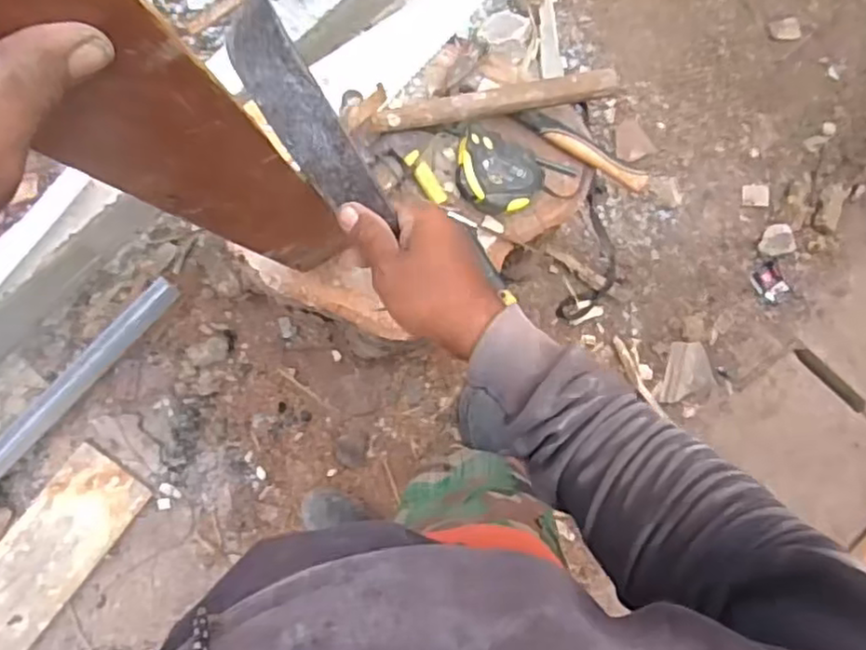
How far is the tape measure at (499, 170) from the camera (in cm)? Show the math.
Edge pixels: (454, 174), (544, 174)
Real size ≈ 10.8 cm
Apparent size = 544 − 454 = 90 px
Focal length ≈ 680 px
Distance = focal length × real size / apparent size = 680 × 10.8 / 90 = 81.6 cm
